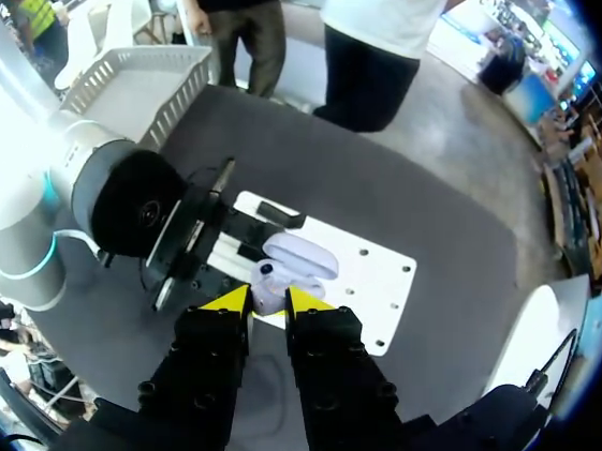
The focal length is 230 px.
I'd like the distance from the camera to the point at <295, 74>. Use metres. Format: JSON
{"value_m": 1.214}
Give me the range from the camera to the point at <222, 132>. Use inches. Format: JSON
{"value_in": 13.4}
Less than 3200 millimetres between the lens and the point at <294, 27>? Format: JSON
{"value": true}
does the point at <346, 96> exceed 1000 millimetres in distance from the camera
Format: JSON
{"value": false}
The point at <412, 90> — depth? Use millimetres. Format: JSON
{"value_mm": 1387}
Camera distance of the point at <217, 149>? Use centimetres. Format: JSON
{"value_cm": 33.2}
